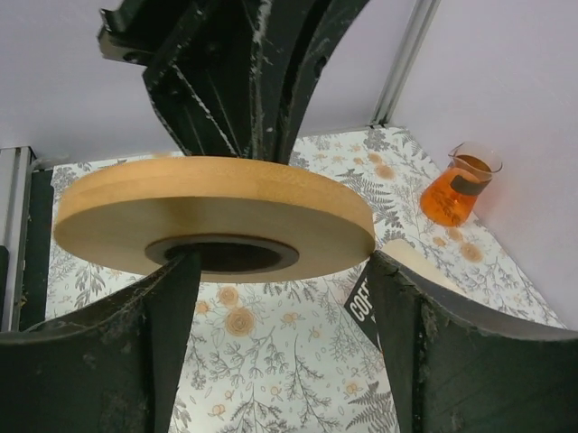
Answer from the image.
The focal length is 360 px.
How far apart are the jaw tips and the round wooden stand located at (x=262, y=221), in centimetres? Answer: Distance is 4.4 cm.
